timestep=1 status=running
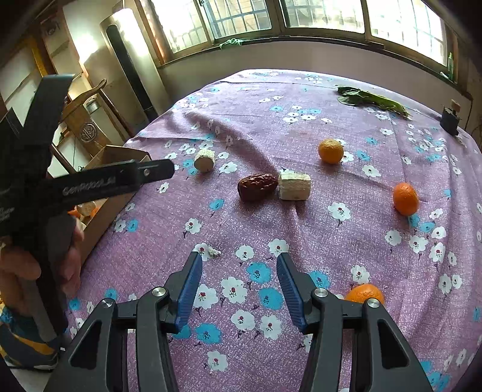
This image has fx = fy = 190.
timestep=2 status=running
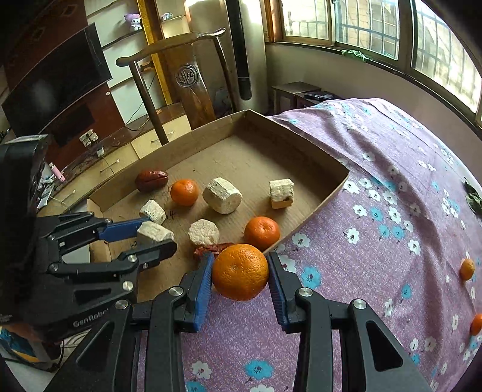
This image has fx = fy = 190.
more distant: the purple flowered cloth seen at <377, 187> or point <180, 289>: The purple flowered cloth seen at <377, 187>.
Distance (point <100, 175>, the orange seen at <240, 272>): 1.815 m.
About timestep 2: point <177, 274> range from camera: 0.175 m.
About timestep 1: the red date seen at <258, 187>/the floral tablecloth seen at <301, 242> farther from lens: The red date.
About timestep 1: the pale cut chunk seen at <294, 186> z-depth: 0.180 m.
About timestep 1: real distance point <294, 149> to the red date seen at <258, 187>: 0.098 m.
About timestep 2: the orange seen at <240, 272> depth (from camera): 0.099 m.
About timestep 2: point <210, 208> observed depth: 0.218 m.
